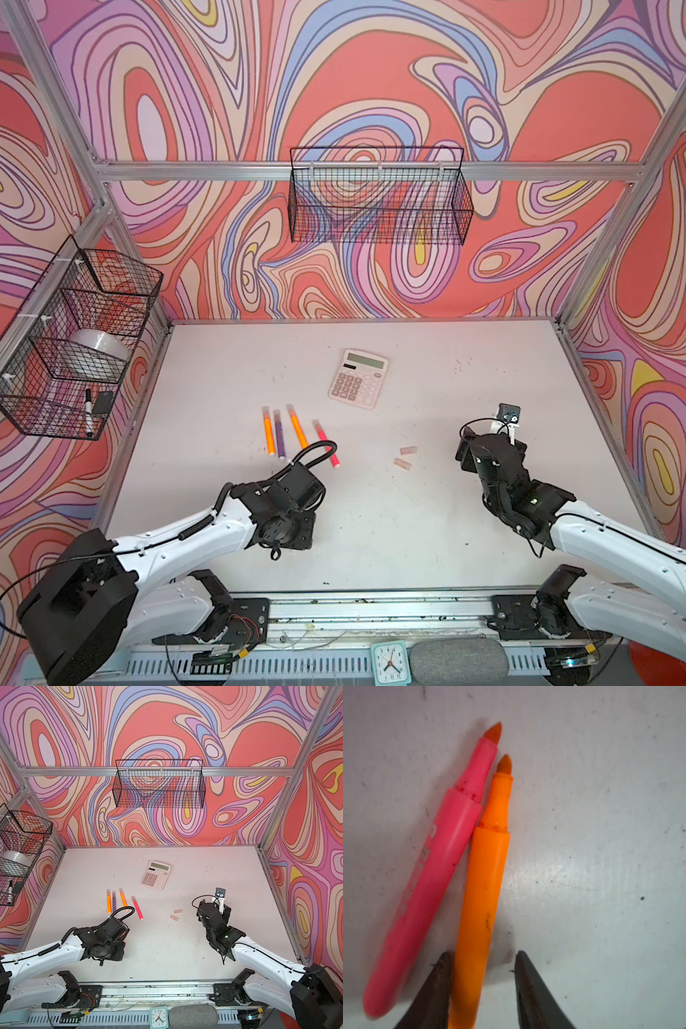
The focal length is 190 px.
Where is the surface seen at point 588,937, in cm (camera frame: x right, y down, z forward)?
(4.0, 4.1, 11.6)

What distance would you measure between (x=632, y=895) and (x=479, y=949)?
0.287ft

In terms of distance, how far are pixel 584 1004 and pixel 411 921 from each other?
11.8 cm

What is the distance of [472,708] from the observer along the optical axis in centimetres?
6.9

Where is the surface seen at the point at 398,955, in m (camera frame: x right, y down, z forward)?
(-0.048, 0.038, 0.073)

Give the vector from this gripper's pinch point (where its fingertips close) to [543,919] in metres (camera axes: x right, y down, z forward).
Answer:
(0.030, -0.020, 0.010)

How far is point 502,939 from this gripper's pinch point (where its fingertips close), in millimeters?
15

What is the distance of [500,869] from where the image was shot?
0.249ft

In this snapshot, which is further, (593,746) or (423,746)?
(593,746)

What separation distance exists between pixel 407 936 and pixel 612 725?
118 mm

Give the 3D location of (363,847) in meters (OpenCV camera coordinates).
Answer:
(-0.061, -0.004, 0.068)

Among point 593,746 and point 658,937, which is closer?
point 593,746

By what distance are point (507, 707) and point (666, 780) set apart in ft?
0.267

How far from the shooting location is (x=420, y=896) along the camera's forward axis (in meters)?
0.069

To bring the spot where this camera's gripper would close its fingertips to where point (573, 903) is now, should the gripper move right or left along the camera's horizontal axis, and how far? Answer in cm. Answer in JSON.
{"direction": "right", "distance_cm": 4.6}

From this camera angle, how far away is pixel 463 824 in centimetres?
6.7

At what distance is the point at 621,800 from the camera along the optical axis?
0.099 metres

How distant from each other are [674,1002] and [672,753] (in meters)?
0.152

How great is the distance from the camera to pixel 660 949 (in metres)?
0.135

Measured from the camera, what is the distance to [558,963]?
0.115 m

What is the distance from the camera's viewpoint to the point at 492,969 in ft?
0.337

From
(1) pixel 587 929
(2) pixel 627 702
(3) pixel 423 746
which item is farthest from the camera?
(1) pixel 587 929

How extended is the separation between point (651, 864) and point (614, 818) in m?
0.035

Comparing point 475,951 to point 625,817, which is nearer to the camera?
point 475,951

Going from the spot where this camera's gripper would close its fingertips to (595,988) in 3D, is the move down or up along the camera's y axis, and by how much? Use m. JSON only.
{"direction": "down", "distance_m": 0.025}

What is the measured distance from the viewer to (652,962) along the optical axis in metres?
0.136

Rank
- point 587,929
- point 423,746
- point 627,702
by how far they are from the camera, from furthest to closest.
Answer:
point 587,929
point 627,702
point 423,746
